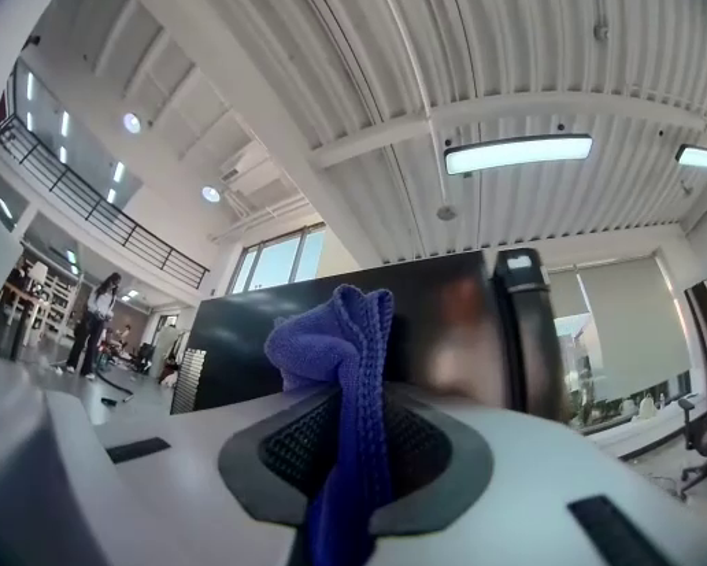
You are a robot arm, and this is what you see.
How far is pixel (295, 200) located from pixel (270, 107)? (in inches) 147.4 inches
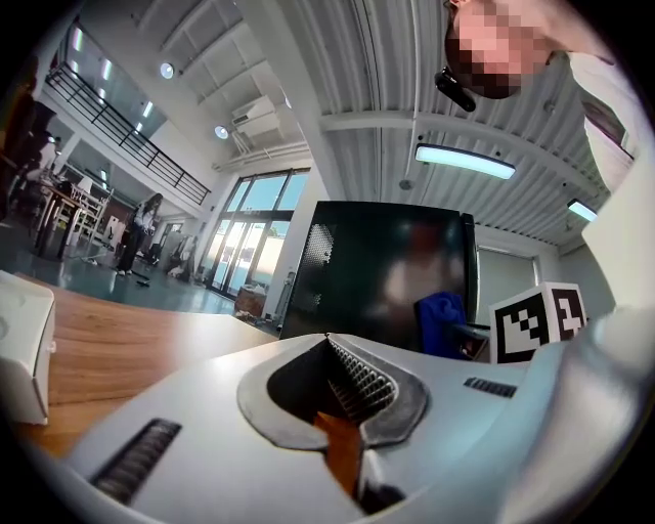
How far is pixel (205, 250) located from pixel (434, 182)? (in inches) 265.9 inches
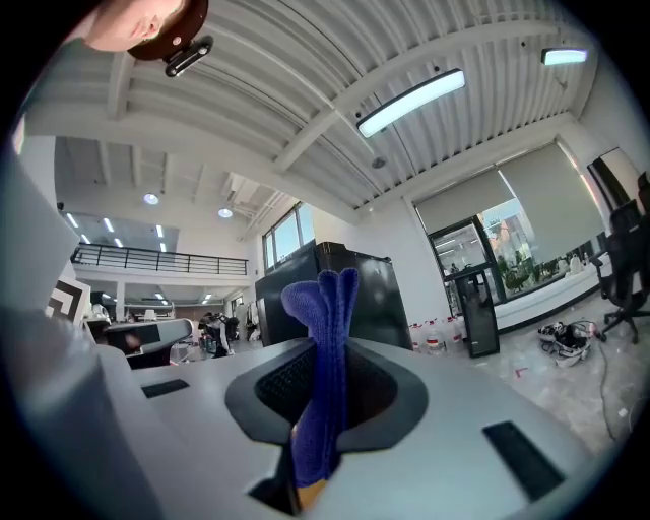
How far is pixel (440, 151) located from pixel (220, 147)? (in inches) 122.6 inches
